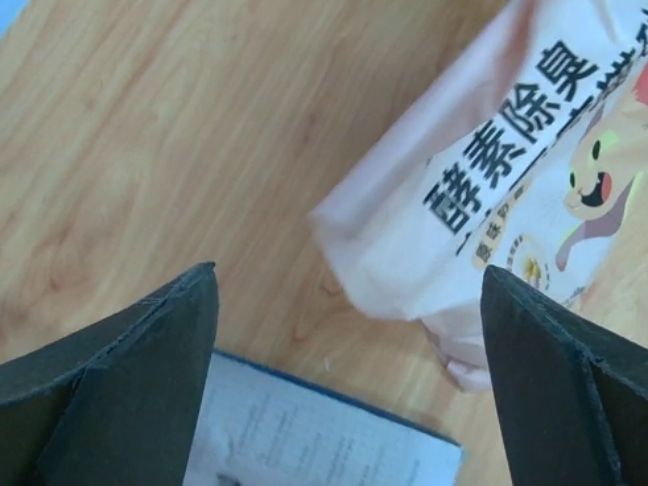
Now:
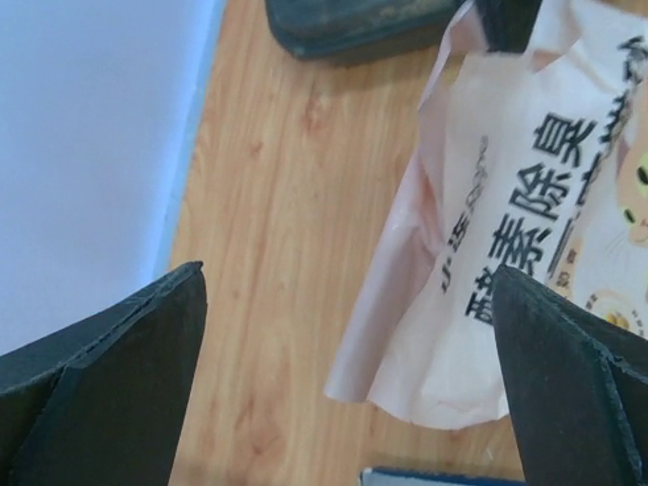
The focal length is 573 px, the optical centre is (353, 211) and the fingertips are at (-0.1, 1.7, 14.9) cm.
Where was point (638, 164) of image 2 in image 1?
[598, 137]
